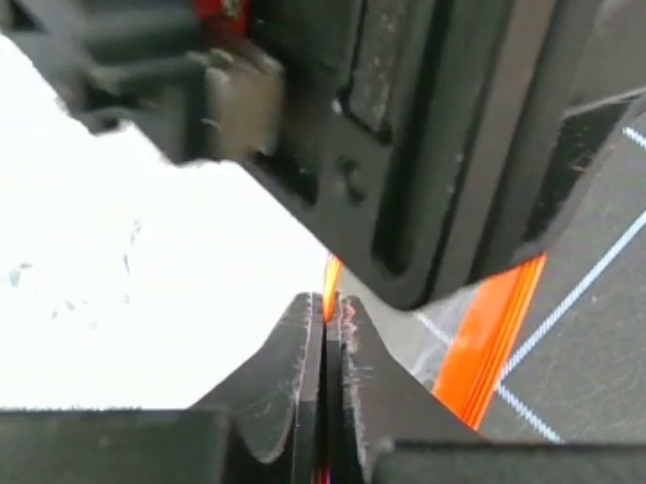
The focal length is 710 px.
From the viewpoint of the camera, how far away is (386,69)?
0.053 m

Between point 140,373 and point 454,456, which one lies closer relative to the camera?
point 454,456

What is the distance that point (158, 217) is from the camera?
30.3 centimetres

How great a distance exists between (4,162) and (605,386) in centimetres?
27.0

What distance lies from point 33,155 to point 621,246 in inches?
9.98

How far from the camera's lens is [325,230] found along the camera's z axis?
6.9 cm

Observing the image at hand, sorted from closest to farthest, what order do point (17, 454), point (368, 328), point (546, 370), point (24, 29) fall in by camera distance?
point (17, 454) < point (24, 29) < point (368, 328) < point (546, 370)

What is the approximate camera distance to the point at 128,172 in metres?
0.312

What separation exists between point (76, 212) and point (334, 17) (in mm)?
278

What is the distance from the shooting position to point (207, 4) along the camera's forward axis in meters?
0.063

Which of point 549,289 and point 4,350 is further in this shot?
point 4,350

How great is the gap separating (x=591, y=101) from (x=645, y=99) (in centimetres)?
1.5

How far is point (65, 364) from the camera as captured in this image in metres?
0.293

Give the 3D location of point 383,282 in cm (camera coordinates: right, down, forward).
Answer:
(0.6, 0.4, 6.5)

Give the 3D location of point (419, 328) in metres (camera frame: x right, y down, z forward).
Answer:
(0.035, 0.032, 0.259)

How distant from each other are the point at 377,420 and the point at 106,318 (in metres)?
0.236

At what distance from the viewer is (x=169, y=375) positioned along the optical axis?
287 millimetres

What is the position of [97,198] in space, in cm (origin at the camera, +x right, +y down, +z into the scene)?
(-9.9, -1.9, 31.1)

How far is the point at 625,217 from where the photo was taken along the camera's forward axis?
0.846 ft

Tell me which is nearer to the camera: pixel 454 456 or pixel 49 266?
pixel 454 456

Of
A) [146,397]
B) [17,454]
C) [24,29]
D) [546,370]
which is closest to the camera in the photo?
[17,454]

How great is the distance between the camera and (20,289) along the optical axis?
12.02 inches

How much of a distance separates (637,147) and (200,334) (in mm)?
187
